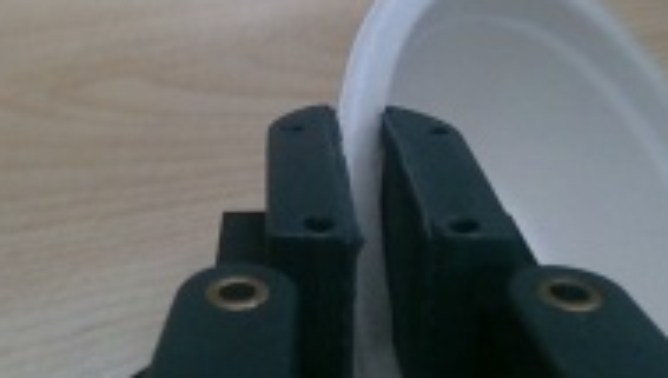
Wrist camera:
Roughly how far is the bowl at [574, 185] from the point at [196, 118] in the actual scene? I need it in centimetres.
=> Approx. 10.1 cm.
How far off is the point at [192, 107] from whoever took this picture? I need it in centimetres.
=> Approx. 19.5 cm.
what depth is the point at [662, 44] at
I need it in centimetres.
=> Approx. 28.2 cm.
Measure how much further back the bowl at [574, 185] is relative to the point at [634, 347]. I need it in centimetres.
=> Approx. 14.2 cm.
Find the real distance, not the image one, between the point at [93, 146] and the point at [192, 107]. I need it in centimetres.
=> Approx. 2.8 cm.
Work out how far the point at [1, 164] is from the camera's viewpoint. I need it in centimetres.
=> Approx. 17.1 cm.
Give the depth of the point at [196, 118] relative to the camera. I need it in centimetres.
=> Approx. 19.4 cm.
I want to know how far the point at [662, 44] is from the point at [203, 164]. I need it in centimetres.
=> Approx. 18.3 cm.
